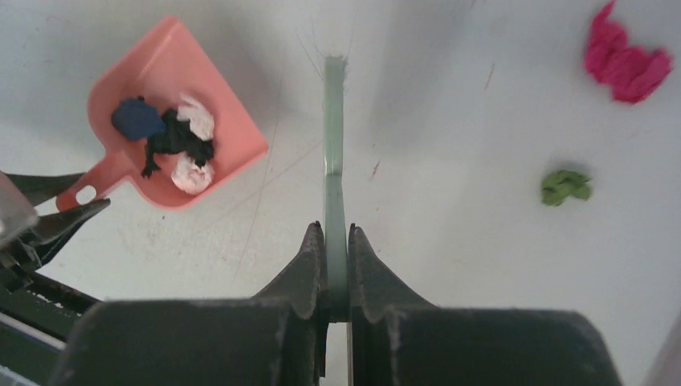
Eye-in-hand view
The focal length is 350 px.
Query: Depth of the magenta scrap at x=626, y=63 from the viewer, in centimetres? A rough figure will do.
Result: 30 cm
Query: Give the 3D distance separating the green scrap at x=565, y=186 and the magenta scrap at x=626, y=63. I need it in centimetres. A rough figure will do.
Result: 12 cm
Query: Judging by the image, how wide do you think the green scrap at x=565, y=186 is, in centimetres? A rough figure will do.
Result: 3 cm
